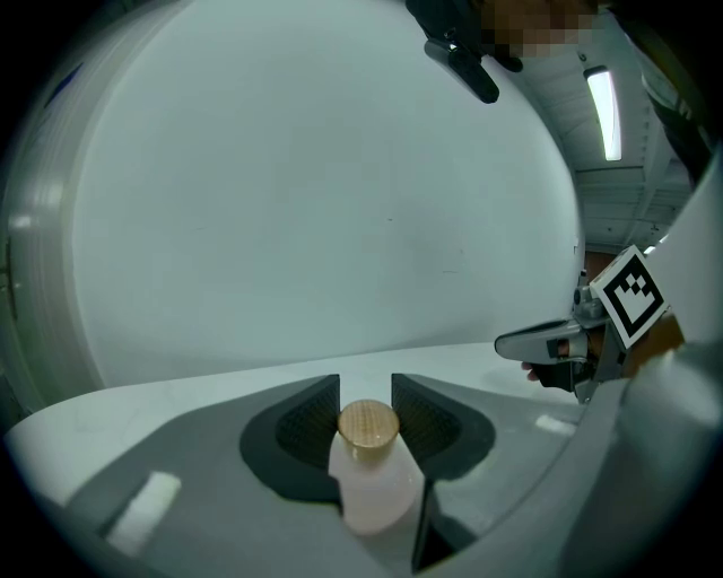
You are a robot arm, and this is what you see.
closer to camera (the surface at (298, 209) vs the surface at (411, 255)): The surface at (298, 209)
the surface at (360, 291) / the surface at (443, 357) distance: 22.3 cm
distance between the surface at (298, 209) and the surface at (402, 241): 17.8 cm
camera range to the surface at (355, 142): 22.7 cm
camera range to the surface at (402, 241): 29.0 cm
